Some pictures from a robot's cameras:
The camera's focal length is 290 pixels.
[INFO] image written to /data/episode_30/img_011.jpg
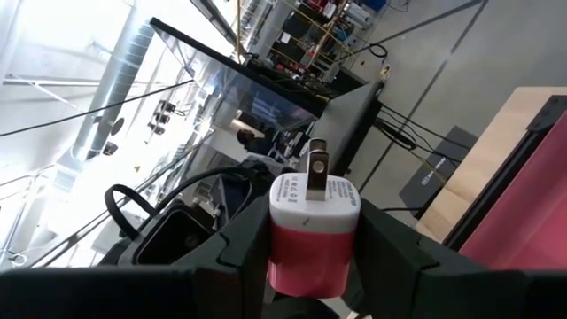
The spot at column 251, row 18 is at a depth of 15 ft.
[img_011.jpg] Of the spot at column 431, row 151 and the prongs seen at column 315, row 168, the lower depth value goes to the prongs seen at column 315, row 168.
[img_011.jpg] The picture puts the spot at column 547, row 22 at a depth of 6 ft.
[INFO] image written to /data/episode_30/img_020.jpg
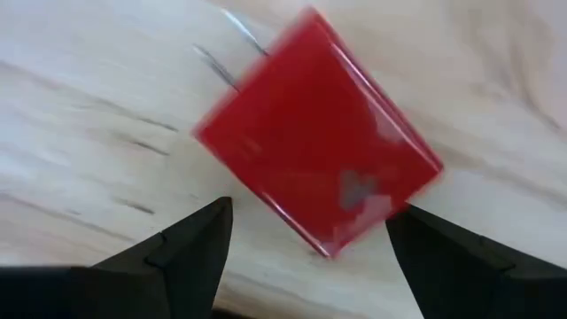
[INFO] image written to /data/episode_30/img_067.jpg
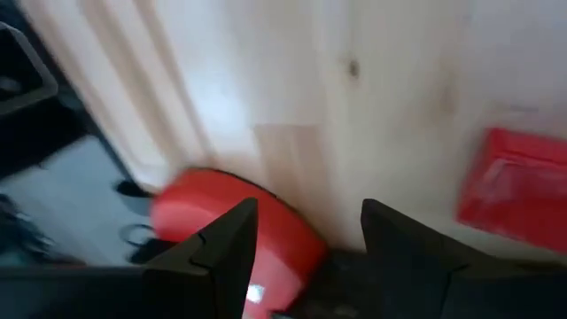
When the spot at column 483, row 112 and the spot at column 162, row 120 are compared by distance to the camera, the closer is the spot at column 483, row 112.
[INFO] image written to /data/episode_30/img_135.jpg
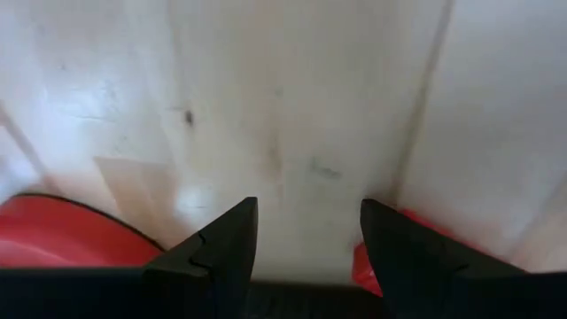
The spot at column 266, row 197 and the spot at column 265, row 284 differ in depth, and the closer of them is the spot at column 266, row 197.
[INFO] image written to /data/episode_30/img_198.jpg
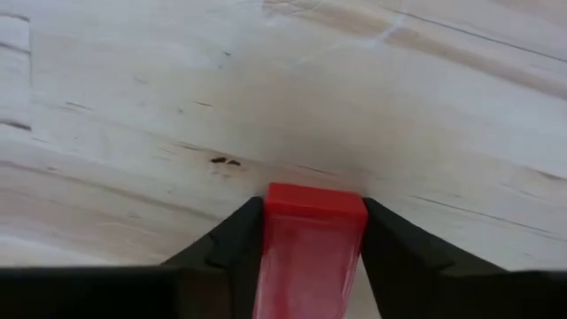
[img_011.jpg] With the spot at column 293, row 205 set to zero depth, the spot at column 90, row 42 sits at 10 ft.
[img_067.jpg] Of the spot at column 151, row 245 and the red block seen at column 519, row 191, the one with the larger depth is the spot at column 151, row 245.
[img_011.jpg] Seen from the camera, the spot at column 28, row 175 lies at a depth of 10 ft.
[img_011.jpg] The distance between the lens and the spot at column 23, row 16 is 7 ft.
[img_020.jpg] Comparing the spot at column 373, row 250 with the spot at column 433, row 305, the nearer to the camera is the spot at column 433, row 305.
